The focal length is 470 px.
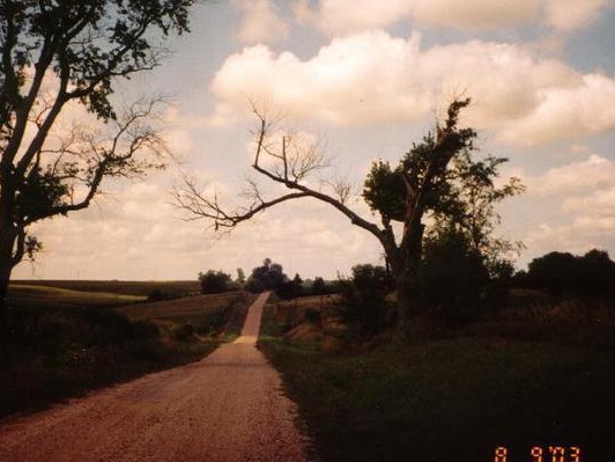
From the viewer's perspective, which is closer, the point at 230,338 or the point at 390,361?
the point at 390,361

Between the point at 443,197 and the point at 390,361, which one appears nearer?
the point at 390,361

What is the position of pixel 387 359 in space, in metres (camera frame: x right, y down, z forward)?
(2.81, 4.51, 16.46)

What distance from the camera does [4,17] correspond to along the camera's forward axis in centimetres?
1660

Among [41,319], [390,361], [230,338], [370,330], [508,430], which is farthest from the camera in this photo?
[230,338]

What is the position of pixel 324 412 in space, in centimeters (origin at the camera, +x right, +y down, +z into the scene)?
(34, 372, 957)

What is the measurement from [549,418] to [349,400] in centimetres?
449

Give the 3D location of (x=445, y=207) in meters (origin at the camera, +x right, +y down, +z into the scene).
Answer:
(11.31, -1.87, 38.76)

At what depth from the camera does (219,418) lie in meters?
9.28

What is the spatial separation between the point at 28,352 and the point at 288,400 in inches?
415

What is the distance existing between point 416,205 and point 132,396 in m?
14.2

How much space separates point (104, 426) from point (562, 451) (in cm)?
735

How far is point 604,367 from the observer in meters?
9.08

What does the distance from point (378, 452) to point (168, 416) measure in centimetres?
478

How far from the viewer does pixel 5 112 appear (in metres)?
16.8

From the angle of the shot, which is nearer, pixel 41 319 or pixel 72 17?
pixel 72 17

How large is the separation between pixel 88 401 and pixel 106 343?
36.8ft

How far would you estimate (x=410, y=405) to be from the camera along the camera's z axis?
9.26 m

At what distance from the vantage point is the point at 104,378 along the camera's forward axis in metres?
14.5

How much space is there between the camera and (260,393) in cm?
1264

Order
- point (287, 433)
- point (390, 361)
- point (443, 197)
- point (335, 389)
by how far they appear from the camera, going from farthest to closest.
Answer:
point (443, 197), point (390, 361), point (335, 389), point (287, 433)

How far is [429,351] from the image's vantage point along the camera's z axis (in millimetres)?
16285

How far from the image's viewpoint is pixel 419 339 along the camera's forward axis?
20.4 meters
